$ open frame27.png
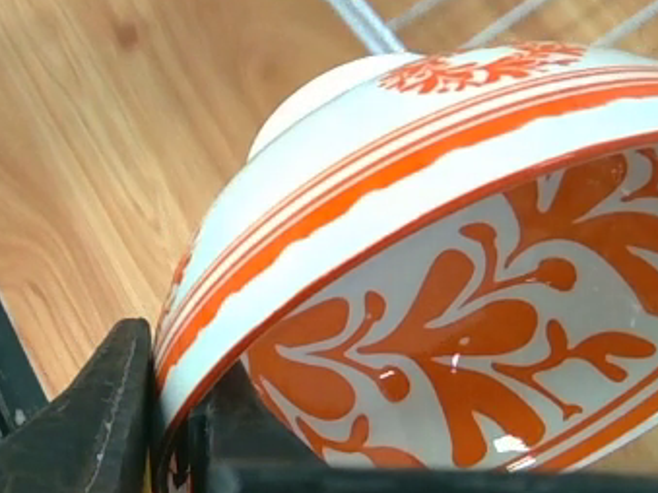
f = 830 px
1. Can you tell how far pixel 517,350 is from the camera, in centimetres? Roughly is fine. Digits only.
19
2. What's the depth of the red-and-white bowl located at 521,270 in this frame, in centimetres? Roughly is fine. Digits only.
18
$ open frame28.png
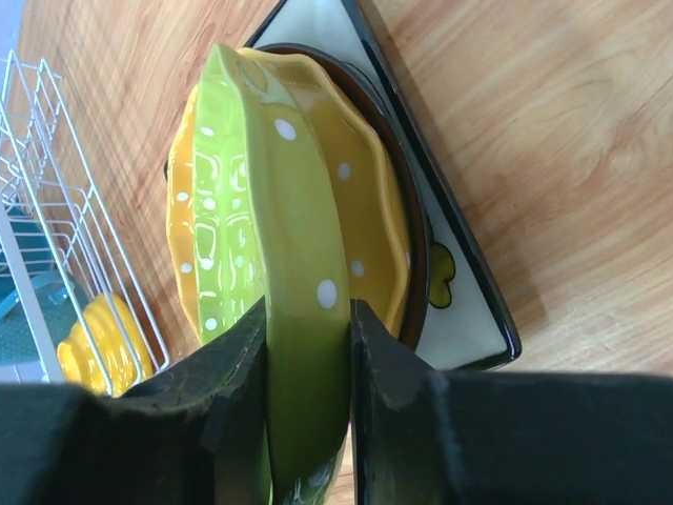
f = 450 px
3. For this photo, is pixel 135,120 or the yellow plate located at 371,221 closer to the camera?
yellow plate located at 371,221
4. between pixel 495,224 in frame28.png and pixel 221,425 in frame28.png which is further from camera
pixel 495,224 in frame28.png
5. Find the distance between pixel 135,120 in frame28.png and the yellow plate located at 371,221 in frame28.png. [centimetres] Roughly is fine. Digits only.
33
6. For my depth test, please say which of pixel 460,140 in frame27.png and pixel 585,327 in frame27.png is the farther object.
pixel 585,327 in frame27.png
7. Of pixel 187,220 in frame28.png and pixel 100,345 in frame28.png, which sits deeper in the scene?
pixel 100,345 in frame28.png
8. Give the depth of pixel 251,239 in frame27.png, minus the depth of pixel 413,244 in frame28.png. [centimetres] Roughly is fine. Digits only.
-7
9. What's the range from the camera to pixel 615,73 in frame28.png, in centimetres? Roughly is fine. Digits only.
16
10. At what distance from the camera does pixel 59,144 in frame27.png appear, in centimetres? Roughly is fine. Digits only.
39
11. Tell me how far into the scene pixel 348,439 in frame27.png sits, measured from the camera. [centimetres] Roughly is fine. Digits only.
18
